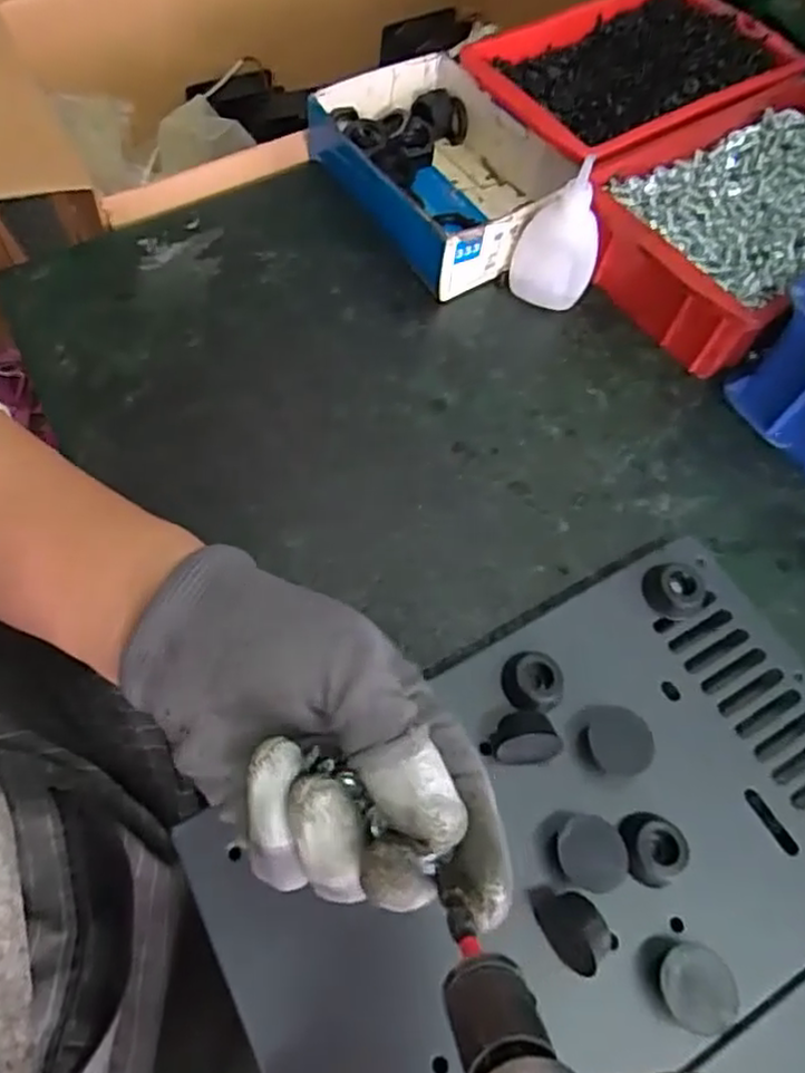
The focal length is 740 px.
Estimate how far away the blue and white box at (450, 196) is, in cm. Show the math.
Edges: (311, 97), (506, 269)
Actual size ≈ 16.7 cm
Size in pixels = sqrt((506 - 311)^2 + (269 - 97)^2) = 260 px
Depth = focal length * actual size / size in pixels = 740 * 16.7 / 260 = 47.5 cm
